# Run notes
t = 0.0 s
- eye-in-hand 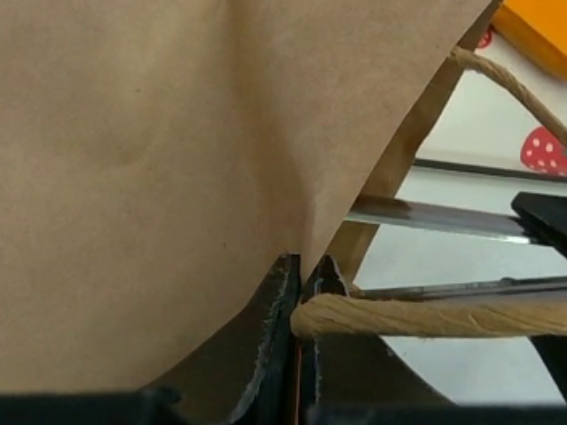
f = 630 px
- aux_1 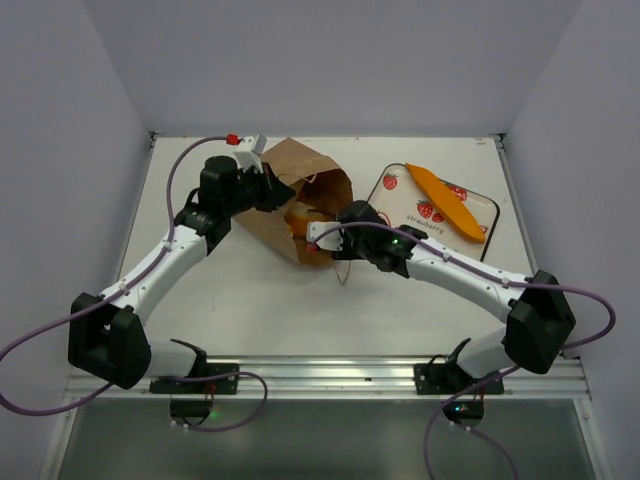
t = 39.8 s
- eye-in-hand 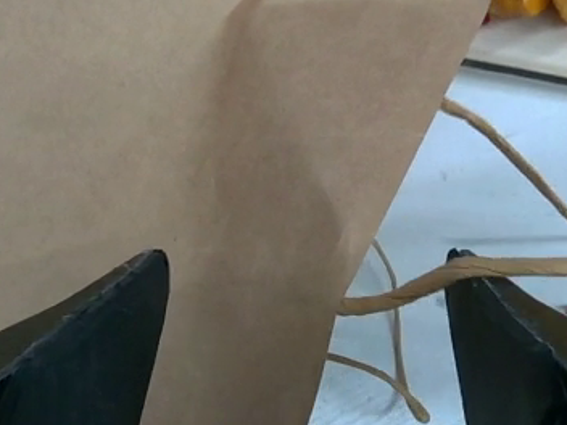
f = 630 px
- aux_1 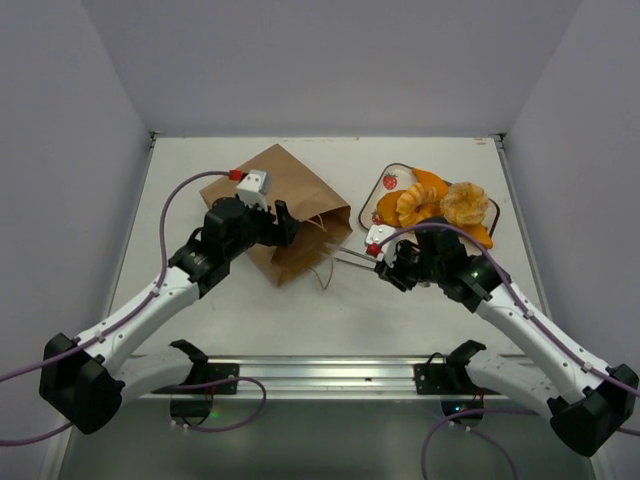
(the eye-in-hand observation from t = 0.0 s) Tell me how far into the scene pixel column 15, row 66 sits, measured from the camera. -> Around 9.0 inches.
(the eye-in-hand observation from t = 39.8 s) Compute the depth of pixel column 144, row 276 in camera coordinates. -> The depth is 5.4 inches.
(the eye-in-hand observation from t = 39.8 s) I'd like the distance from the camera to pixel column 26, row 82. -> Its depth is about 9.6 inches.
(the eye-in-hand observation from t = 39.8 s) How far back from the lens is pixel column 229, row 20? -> About 10.0 inches from the camera.
